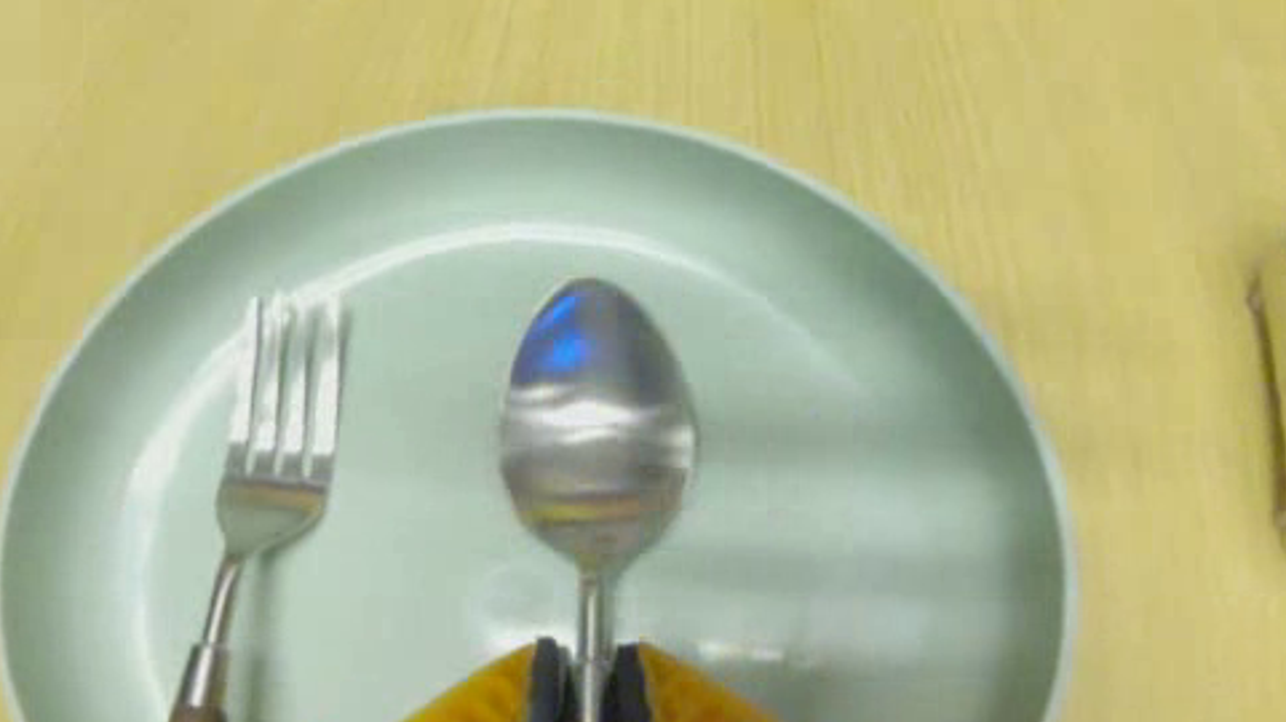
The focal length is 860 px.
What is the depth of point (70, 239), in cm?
20.7
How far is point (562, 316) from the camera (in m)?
0.170
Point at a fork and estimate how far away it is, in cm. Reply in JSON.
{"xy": [255, 517], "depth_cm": 15.6}
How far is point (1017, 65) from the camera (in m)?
0.237
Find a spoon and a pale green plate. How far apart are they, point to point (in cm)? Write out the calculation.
Spoon: pixel (597, 439), depth ≈ 15.5 cm
Pale green plate: pixel (864, 570), depth ≈ 15.1 cm
Offset in the image plane ≈ 5.8 cm
Depth offset = 15.5 − 15.1 = 0.4 cm
Straight-line distance = √(offset in the image plane² + depth offset²) = √(5.8² + 0.4²) = 5.8 cm
